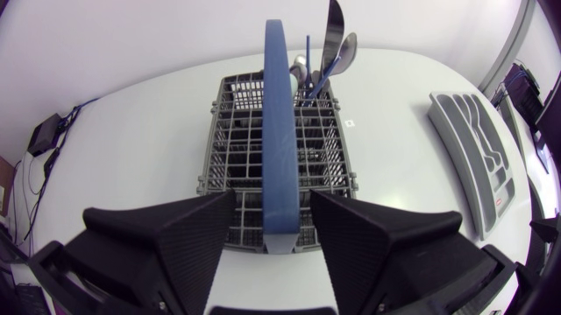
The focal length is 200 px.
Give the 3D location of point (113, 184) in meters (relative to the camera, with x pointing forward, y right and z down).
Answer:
(0.304, -0.324, 0.084)

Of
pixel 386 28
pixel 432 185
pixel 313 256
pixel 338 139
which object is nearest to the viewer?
pixel 338 139

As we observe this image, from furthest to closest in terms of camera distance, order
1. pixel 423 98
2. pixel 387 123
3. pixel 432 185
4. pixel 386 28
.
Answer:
pixel 386 28 > pixel 423 98 > pixel 387 123 > pixel 432 185

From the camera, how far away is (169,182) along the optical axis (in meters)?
0.308

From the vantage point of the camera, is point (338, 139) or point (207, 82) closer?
point (338, 139)

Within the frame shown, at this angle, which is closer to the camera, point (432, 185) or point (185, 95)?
point (432, 185)

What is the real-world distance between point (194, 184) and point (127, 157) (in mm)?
179

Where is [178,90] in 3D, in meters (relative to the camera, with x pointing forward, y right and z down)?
(0.428, -0.225, -0.126)

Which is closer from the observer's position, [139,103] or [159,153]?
[159,153]

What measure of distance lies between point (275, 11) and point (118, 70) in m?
0.454

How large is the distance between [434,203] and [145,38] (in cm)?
72.6

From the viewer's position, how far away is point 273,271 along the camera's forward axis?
0.773ft

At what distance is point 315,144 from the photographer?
0.800 feet

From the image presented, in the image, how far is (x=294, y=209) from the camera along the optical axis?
10.4 centimetres

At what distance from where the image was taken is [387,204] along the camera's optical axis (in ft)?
0.910

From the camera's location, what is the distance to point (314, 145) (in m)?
0.245

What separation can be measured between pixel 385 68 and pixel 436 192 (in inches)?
13.87

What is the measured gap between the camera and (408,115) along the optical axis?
37.3 cm

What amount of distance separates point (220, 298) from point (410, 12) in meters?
0.839

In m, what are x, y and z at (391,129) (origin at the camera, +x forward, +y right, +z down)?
(0.353, 0.243, -0.026)

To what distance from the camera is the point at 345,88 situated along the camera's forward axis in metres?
0.414

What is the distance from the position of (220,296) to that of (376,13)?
2.393 feet

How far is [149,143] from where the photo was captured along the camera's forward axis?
352mm
